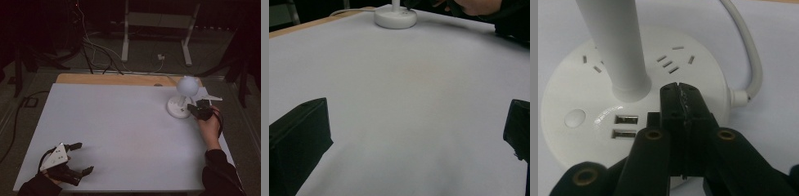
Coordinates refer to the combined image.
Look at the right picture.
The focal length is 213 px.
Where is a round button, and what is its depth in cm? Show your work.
Location: (574, 118)
Edge pixels: (567, 125), (582, 110)
Span in pixels = √((582 − 567)² + (125 − 110)²) = 21 px
True span ≈ 1.2 cm
Distance from the camera = focal length × true span / span in pixels = 213 × 1.2 / 21 = 12.2 cm
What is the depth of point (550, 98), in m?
0.13
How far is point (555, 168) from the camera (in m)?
0.14
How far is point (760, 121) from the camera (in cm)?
14.4
